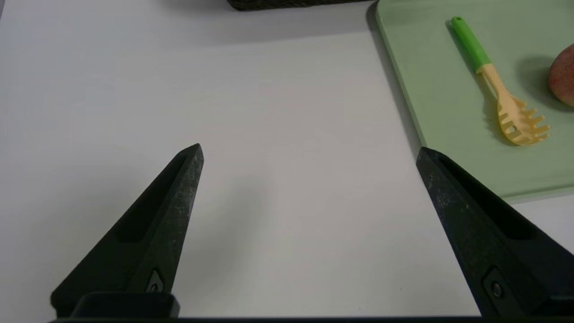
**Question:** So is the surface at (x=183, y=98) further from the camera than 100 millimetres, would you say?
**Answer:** yes

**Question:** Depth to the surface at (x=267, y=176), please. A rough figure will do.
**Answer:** That's 270 millimetres.

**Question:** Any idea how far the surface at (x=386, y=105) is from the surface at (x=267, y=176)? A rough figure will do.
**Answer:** About 148 millimetres.

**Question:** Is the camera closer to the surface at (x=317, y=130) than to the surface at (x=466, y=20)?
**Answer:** yes

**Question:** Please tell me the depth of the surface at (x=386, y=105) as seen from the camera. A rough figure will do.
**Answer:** Roughly 305 millimetres from the viewpoint.

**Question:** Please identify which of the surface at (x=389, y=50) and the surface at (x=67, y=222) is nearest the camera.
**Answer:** The surface at (x=67, y=222) is in front.

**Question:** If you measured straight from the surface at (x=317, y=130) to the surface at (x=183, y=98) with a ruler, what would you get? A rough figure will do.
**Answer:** About 141 millimetres apart.

